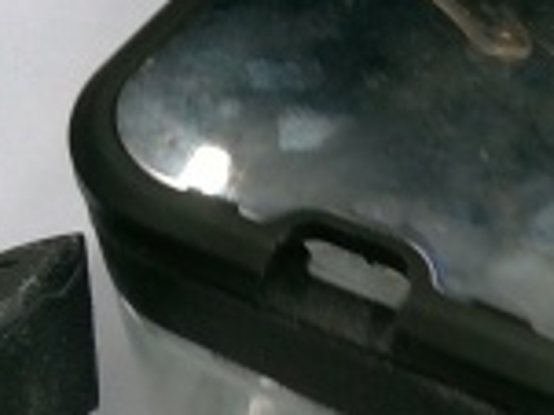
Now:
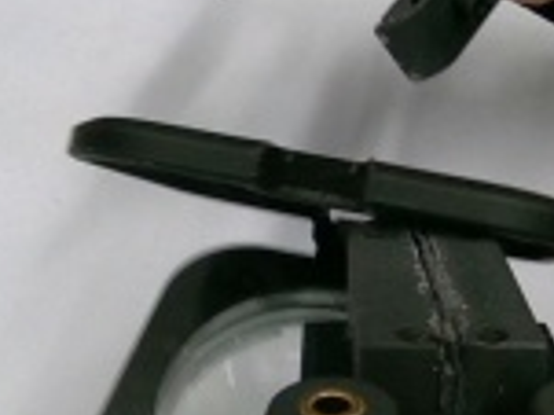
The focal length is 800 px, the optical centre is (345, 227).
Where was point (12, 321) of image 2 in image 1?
[66, 79]
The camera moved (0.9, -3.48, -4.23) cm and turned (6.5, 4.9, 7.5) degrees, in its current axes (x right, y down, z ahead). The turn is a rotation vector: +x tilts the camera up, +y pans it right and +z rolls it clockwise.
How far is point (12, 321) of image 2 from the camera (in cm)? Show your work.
Match in image 1: (66, 79)
Lens distortion: small
Corrected for the turn = (66, 79) rotated by (-6.5, -4.9, -7.5) degrees = (-21, 210)
Shift in y = 210 − 321 = -111 px
Pixels from centre = 210 − 227 = -17 px
Depth = (focal length × move down − pixels from centre × move ahead) ÷ shift = (800 × (-3.48) − (-17) × (-4.23)) ÷ (-111) = (-2784 − 71.91) ÷ (-111) = -2855.91 ÷ (-111) = 25.7 cm
